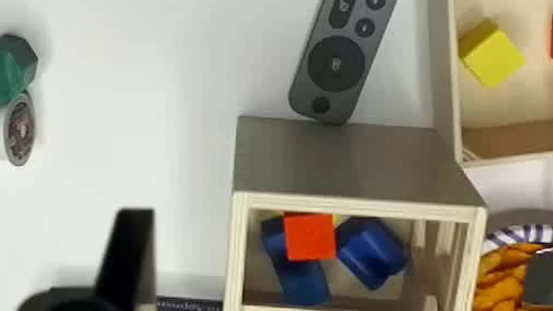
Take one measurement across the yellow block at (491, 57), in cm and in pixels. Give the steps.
Actual span ~ 3.8 cm
Edge pixels: (469, 32), (508, 76)
Apparent span = sqrt((508 - 469)**2 + (76 - 32)**2) = 59 px
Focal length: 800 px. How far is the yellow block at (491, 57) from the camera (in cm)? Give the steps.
Depth = focal length * actual span / apparent span = 800 * 3.8 / 59 = 51.5 cm
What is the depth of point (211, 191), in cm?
59.3
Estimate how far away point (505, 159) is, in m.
0.51
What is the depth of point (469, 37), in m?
0.54
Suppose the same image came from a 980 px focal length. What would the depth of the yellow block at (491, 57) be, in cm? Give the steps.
Depth = focal length * actual span / apparent span = 980 * 3.8 / 59 = 63.1 cm
